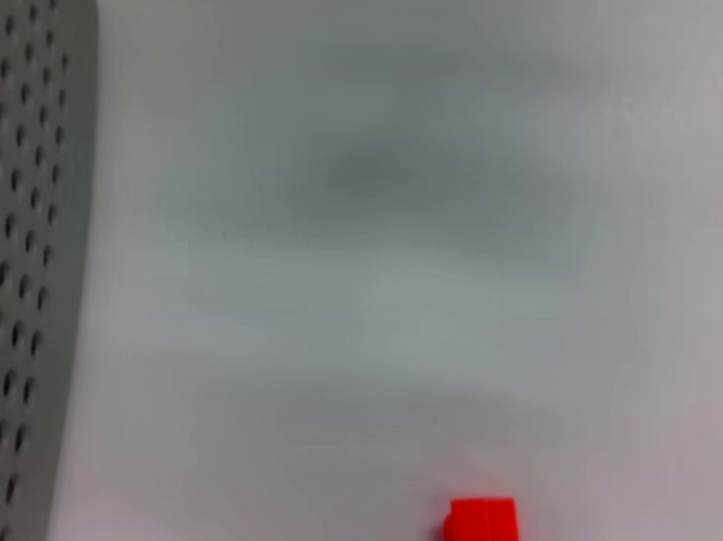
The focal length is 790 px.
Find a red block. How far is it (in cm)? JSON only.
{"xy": [480, 522], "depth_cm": 19.1}
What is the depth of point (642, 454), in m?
0.198
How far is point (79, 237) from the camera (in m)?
0.207
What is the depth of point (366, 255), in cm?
21.9
